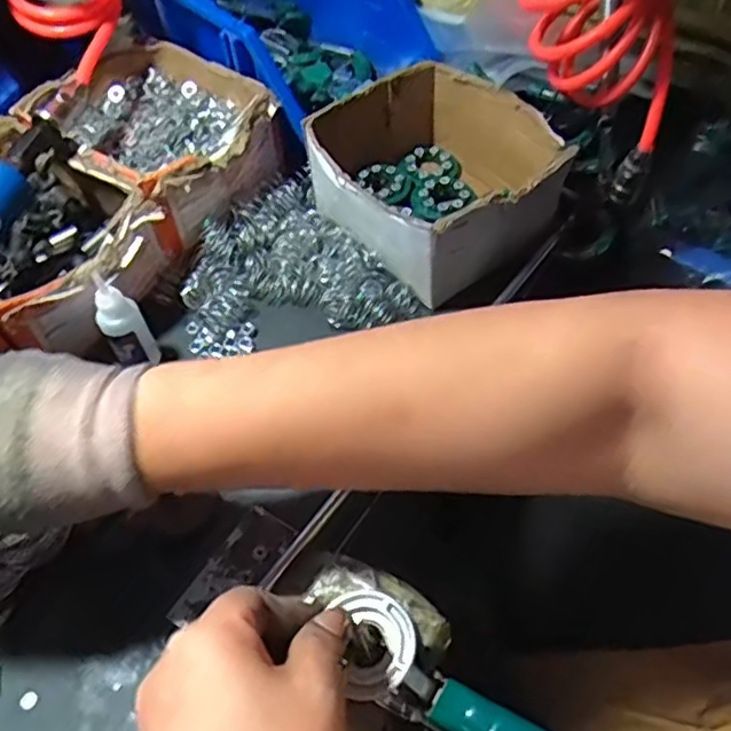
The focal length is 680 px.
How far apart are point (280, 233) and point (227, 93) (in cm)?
12.0

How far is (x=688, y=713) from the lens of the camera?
1.396 ft

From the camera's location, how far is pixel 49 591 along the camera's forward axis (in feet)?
1.227

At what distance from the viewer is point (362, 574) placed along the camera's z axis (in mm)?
338

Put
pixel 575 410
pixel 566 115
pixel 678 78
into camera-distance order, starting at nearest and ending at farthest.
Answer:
pixel 575 410
pixel 566 115
pixel 678 78

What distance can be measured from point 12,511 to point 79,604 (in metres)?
0.121

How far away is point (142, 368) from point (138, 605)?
166 millimetres

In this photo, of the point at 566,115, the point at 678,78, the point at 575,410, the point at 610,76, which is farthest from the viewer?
the point at 678,78

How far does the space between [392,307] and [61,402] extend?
0.228 metres

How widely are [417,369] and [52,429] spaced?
0.156 metres

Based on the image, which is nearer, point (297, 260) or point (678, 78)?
point (297, 260)

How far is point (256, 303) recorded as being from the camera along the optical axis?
473mm

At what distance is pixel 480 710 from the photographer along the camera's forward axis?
30.0 centimetres

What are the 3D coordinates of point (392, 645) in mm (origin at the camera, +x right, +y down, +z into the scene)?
(12, 129, 313)

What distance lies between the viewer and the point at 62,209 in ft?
1.641

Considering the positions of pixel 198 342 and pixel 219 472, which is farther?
pixel 198 342

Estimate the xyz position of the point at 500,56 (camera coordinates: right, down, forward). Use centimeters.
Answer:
(10.1, -23.2, 51.3)

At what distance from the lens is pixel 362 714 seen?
30.5 centimetres

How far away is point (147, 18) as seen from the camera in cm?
54.8

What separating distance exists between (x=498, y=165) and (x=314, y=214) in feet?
0.460

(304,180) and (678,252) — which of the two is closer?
(304,180)

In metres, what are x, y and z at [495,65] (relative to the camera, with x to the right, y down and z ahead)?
(0.100, -0.230, 0.523)

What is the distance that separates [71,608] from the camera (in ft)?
1.235
